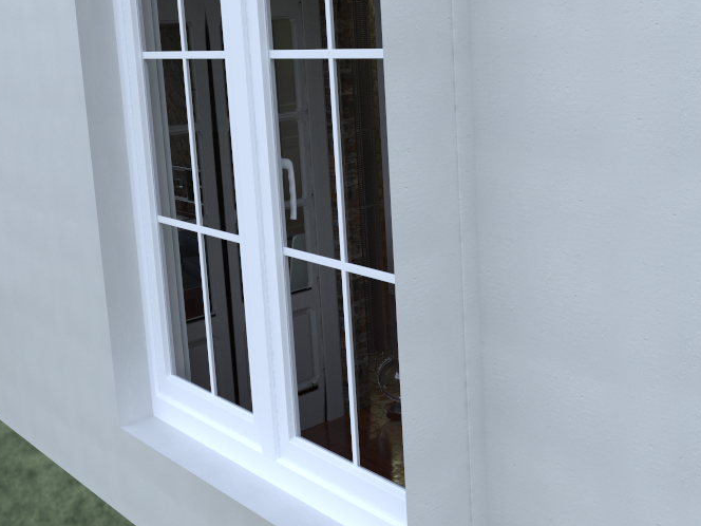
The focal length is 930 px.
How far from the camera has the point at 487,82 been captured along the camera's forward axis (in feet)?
6.73

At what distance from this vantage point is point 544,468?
217cm

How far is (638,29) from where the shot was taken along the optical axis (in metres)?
1.72

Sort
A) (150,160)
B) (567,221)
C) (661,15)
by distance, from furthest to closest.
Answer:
(150,160) → (567,221) → (661,15)

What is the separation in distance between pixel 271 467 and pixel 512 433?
908 millimetres

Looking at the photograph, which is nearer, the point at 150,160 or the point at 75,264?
the point at 150,160

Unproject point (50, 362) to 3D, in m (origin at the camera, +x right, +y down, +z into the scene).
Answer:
(-1.40, 0.46, 4.58)

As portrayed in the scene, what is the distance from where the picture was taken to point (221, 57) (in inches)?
107

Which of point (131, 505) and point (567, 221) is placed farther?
point (131, 505)

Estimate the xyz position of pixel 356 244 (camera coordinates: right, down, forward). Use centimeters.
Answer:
(3, -10, 486)

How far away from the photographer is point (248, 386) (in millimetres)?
4633

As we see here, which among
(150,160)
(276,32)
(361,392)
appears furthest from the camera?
(361,392)

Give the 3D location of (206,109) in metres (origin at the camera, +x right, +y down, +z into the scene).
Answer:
(-0.65, -0.69, 4.22)

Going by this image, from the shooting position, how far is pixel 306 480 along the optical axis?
8.93ft

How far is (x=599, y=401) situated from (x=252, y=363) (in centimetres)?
119

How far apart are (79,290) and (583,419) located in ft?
8.79

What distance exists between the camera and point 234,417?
119 inches

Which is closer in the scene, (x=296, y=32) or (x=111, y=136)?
(x=111, y=136)

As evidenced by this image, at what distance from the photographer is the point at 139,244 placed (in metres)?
3.27

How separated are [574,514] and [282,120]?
9.22ft

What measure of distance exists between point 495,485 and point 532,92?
968 millimetres

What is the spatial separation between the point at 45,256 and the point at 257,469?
6.29 ft

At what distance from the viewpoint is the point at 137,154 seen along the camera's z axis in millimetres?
3190
